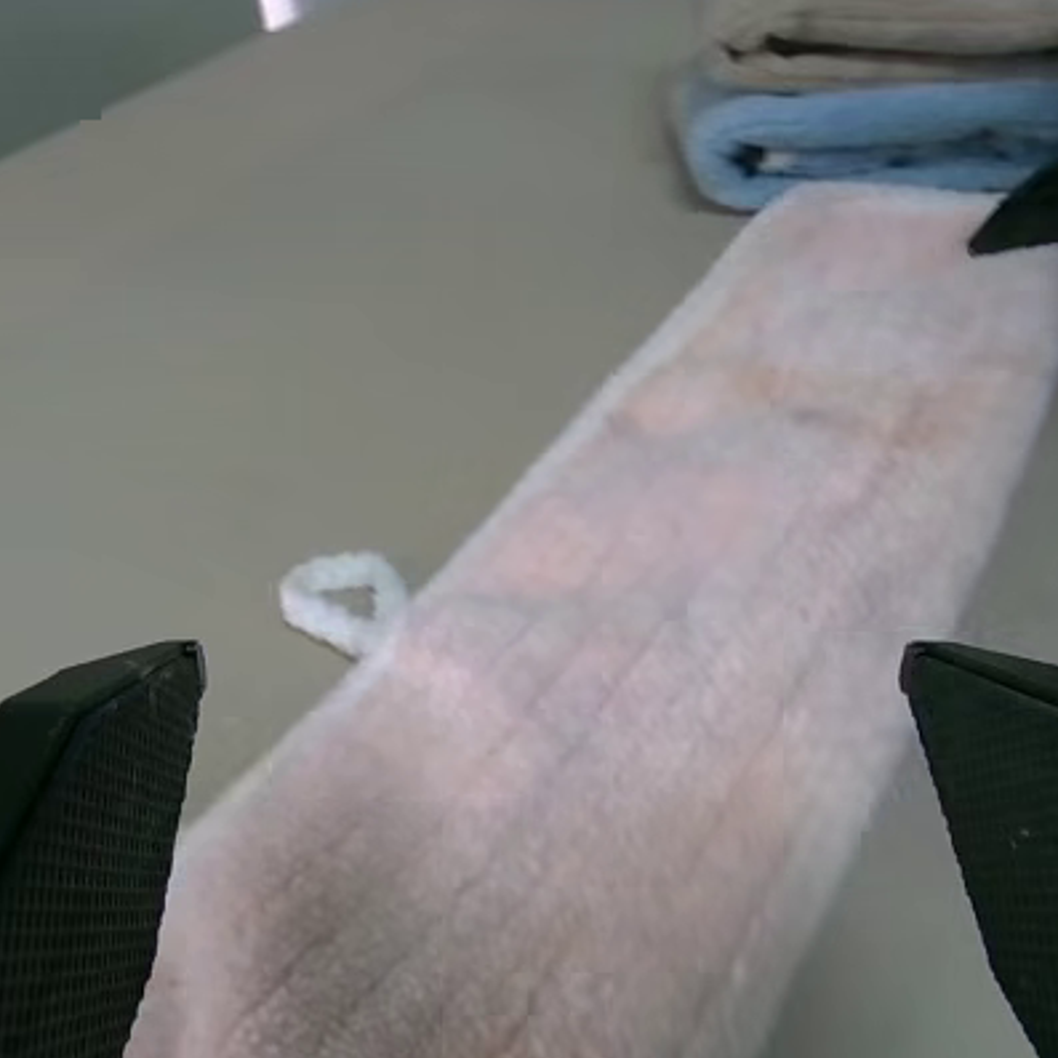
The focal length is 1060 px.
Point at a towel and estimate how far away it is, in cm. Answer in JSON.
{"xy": [481, 942], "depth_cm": 17.4}
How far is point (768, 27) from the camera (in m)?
0.380
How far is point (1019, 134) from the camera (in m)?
0.360
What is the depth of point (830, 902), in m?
0.172
